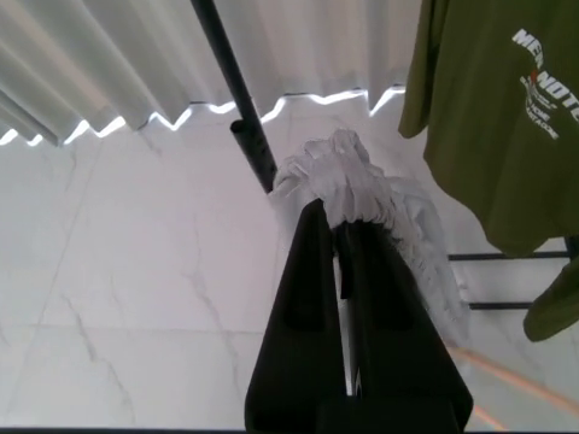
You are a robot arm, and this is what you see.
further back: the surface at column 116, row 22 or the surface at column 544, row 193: The surface at column 116, row 22
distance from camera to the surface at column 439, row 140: 0.7 meters
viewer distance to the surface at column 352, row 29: 1.2 meters
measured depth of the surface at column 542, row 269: 1.1 meters
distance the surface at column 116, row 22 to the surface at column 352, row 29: 0.7 meters
